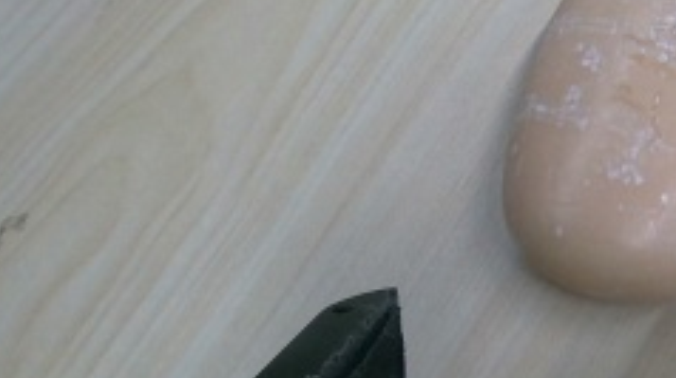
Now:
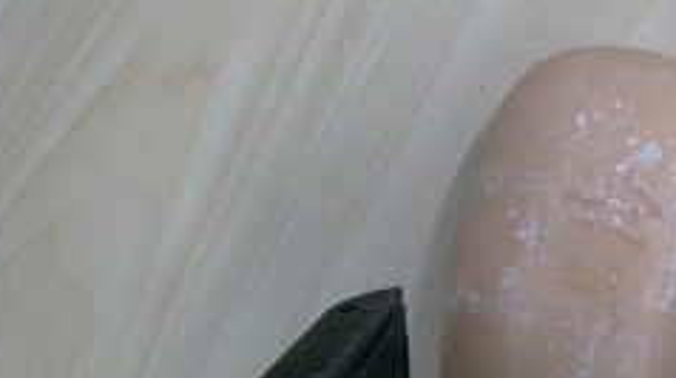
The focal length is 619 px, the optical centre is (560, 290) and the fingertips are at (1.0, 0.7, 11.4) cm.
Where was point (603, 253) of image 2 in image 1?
[650, 80]
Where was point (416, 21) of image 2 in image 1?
out of view
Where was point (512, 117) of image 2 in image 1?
out of view
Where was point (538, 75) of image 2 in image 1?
out of view
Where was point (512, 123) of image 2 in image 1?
out of view
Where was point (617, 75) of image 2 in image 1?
out of view
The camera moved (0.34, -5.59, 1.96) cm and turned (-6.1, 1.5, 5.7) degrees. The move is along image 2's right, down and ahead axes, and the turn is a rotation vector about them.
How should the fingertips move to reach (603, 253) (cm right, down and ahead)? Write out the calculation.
In image 1: (650, 80)
Lens distortion: small
Corrected for the turn = (650, 80) rotated by (6.1, -1.5, -5.7) degrees = (612, -3)
Shift in y = -3 - 253 = -256 px
Pixels from centre = -3 - 290 = -293 px
Depth = (focal length * move down - pixels from centre * move ahead) / shift = (619 * (-5.59) - (-293) * 1.96) / (-256) = (-3460.21 - (-574.28)) / (-256) = -2885.93 / (-256) = 11.3 cm
Right of the camera = (x - centre x) * depth / focal length = (603 - 560) * 11.3 / 619 = 0.8 cm
Down from the camera = (y - centre y) * depth / focal length = (253 - 290) * 11.3 / 619 = -0.7 cm
Offset = (right, down, depth) - fingertips = (0.8, -0.7, 11.3) - (1.0, 0.7, 11.4) = (-0.2, -1.4, -0.1) cm
Between the fingers? maybe
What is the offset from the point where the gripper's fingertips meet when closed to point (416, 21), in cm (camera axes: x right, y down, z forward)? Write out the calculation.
In image 1: out of view, so can't triangulate
Depth by eye ~ 14.6 cm
Right of the camera = (x - centre x) * depth / focal length = (416 - 560) * 14.6 / 619 = -3.4 cm
Down from the camera = (y - centre y) * depth / focal length = (21 - 290) * 14.6 / 619 = -6.3 cm
Offset = (right, down, depth) - fingertips = (-3.4, -6.3, 14.6) - (1.0, 0.7, 11.4) = (-4.4, -7.0, 3.2) cm
Between the fingers? no
